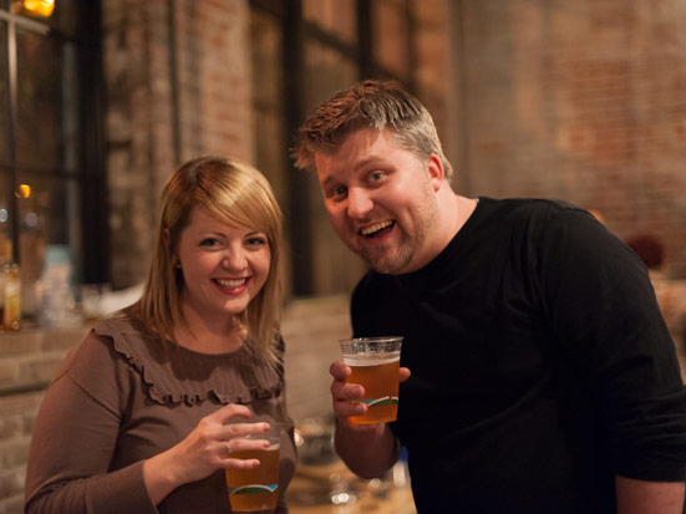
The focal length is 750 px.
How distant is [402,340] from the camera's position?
1.73 m

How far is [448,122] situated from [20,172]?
5415mm

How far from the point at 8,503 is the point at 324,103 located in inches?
68.7

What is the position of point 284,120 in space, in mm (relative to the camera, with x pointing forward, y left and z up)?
(5135, 402, 940)

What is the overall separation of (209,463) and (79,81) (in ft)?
8.05

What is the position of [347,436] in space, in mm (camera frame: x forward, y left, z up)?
(1828, -12, -438)

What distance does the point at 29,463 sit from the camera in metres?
1.59

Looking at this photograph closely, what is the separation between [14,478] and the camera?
249 cm

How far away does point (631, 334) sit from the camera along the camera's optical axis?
1.45m

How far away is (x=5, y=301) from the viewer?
2.59 m

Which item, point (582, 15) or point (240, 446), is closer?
point (240, 446)

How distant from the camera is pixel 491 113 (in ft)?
25.7

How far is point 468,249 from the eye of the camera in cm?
169

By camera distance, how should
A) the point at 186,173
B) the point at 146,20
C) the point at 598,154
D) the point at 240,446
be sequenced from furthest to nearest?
the point at 598,154 → the point at 146,20 → the point at 186,173 → the point at 240,446

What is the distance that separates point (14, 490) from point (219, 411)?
1.39 meters

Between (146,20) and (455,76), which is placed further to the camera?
(455,76)

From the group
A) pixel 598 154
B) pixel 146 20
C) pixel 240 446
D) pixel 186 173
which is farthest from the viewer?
pixel 598 154

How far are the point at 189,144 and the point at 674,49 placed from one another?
17.7 ft

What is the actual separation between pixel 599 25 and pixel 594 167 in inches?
54.6

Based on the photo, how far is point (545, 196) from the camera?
7.44 m

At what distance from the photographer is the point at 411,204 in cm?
162

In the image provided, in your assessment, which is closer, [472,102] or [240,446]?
[240,446]

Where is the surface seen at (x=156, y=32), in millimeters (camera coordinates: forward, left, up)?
(3427, 854, 1025)
